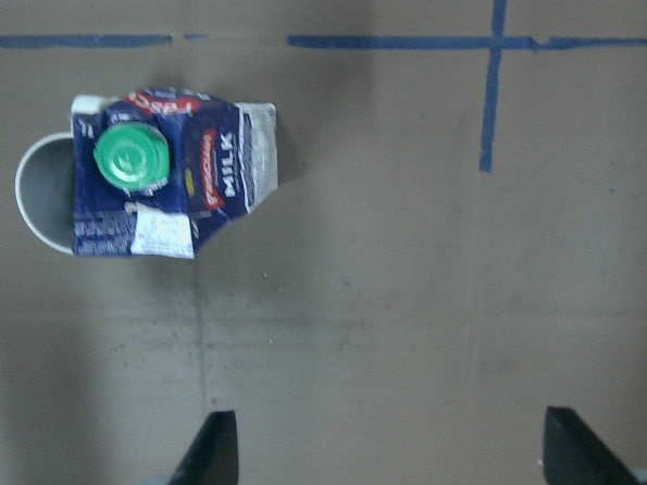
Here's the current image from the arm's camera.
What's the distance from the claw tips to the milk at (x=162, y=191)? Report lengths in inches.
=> about 6.0 in
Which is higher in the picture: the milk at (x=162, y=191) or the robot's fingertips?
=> the milk at (x=162, y=191)
